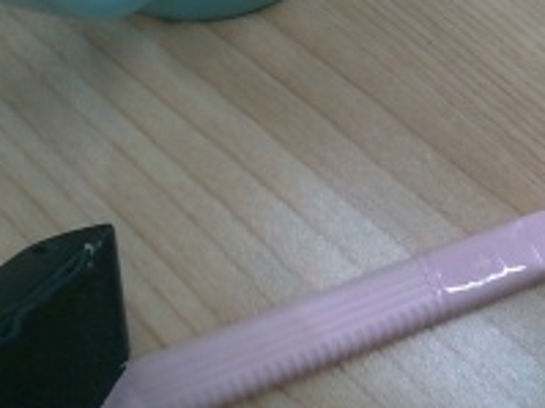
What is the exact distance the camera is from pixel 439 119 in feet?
0.413

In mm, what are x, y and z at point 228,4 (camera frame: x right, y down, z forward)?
(-9, -45, 137)

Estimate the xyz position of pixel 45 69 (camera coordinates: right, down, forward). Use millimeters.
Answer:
(-50, -30, 141)

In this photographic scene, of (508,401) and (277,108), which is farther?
(277,108)

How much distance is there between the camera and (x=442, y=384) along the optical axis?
10.5 cm

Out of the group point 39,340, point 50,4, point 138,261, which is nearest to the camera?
point 39,340

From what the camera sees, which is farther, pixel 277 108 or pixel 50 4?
pixel 277 108

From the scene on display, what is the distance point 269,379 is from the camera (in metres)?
0.109

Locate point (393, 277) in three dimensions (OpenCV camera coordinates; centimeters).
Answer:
(2.3, 1.4, 11.3)

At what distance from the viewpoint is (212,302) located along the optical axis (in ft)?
0.380

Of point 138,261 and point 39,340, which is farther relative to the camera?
point 138,261

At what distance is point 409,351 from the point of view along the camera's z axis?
0.353ft

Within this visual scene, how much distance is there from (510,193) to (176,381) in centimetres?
7.5

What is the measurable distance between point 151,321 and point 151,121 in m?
0.043

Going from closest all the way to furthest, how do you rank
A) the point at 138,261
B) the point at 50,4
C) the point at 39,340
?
the point at 39,340, the point at 50,4, the point at 138,261

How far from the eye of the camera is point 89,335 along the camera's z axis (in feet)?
0.258

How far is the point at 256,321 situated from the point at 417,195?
41 millimetres

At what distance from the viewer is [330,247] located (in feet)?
0.385

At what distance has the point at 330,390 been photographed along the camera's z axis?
0.107 metres

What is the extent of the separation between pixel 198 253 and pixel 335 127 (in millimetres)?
39

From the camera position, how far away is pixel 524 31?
0.133 m

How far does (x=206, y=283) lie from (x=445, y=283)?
0.150 ft
